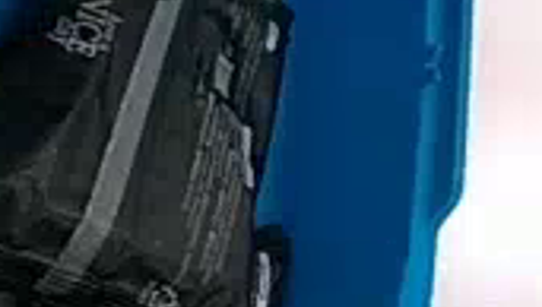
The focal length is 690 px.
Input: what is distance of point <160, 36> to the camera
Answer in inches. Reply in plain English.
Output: In this image, the depth of point <160, 36> is roughly 8.2 in.
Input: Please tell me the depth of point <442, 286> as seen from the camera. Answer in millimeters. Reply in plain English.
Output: The depth of point <442, 286> is 318 mm.
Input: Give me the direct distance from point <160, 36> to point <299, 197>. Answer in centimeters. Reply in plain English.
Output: The segment joining point <160, 36> and point <299, 197> has a length of 8.2 cm.
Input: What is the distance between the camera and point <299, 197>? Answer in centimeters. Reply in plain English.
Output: Point <299, 197> appears at a camera distance of 25.8 cm.
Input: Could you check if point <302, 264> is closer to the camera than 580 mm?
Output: yes
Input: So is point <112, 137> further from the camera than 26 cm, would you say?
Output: no
